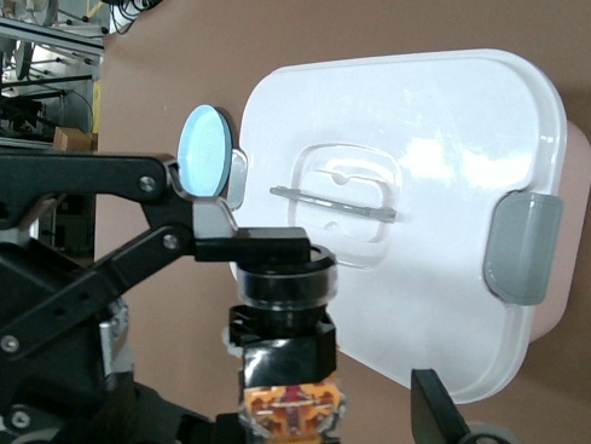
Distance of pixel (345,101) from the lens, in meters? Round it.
It's roughly 0.38 m from the lens.
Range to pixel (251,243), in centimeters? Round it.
14 cm or so.
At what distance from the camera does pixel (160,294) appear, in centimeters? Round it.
104 cm or so.
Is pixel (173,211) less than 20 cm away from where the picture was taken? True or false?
true
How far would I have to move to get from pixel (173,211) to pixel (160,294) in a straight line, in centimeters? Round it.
95 cm
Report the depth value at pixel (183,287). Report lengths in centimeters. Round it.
Approximately 95 cm.
